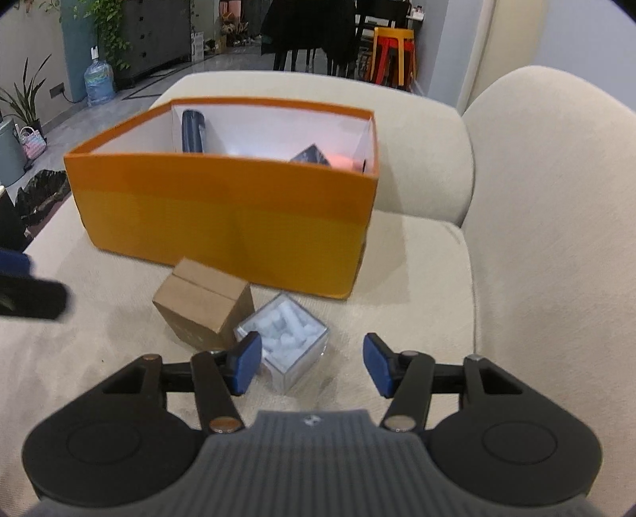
Which one is farther, camera-wise: the spot at column 425, row 59 or the spot at column 419, row 203?
(1) the spot at column 425, row 59 (2) the spot at column 419, row 203
Answer: (1) the spot at column 425, row 59
Estimate depth: the spot at column 279, row 44.
(1) 358.1 centimeters (2) 239.7 centimeters (3) 160.4 centimeters
Answer: (3) 160.4 centimeters
If I'm looking through this camera, how far away is the spot at column 182, row 220?
(1) 21.0 centimeters (2) 117.4 centimeters (3) 37.2 centimeters (4) 66.1 centimeters
Answer: (1) 21.0 centimeters
How far off is the spot at column 500, row 473 from whoever took this picture?
(1) 0.8 centimeters (2) 3.7 centimeters (3) 1.8 centimeters
Answer: (2) 3.7 centimeters
